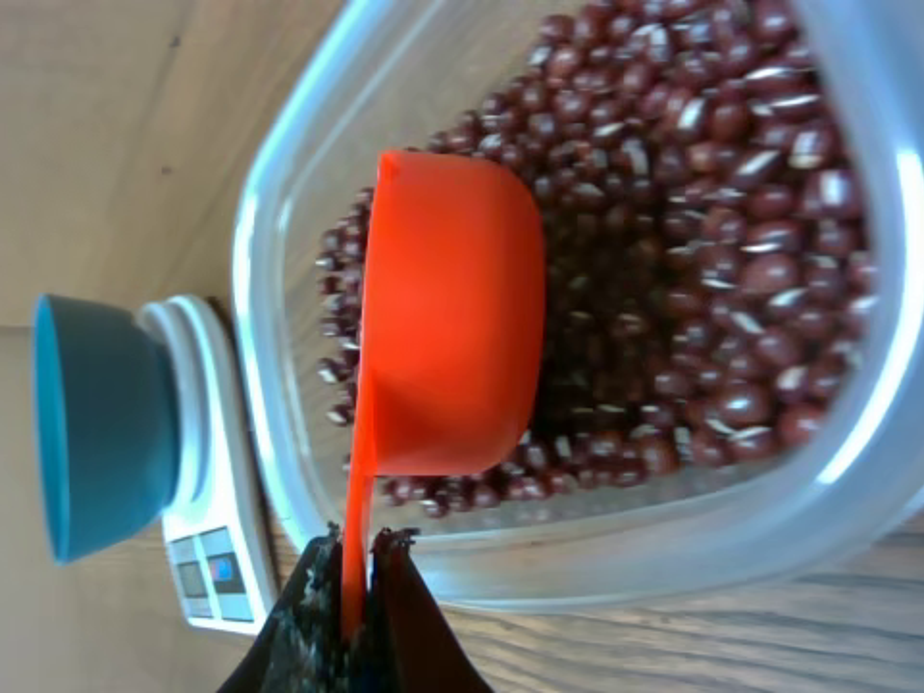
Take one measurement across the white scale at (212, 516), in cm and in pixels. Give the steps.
Physical size ≈ 20.9 cm
Opposite edges: (175, 297), (231, 631)
Size in the image = √((231 - 175)² + (631 - 297)²) = 339 px
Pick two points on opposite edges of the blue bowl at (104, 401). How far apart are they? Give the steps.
Physical size ≈ 13.7 cm
Opposite edges: (98, 305), (116, 541)
Size in the image = √((116 - 98)² + (541 - 305)²) = 237 px
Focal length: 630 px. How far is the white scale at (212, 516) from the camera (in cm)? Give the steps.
Depth = focal length · physical size / size in the image = 630 · 20.9 / 339 = 38.8 cm
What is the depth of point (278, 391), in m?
0.177
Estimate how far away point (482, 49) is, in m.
0.131
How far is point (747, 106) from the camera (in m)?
0.098
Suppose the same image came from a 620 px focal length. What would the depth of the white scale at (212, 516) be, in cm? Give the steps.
Depth = focal length · physical size / size in the image = 620 · 20.9 / 339 = 38.2 cm
